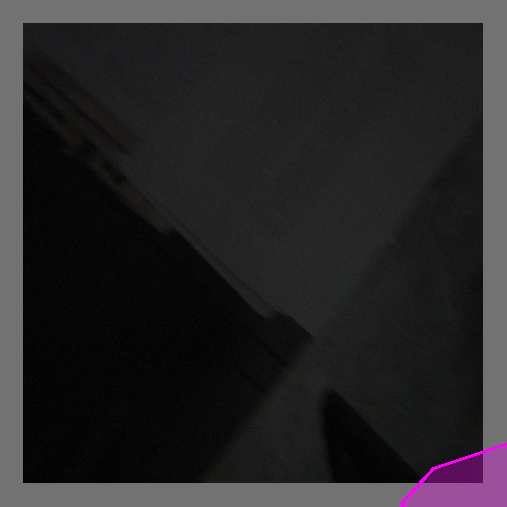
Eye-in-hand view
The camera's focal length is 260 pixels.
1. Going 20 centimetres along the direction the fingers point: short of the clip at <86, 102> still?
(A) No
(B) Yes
A
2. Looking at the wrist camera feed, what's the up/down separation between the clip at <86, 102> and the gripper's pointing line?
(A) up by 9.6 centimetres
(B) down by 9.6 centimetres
A
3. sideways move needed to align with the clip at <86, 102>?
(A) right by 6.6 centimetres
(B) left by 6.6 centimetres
B
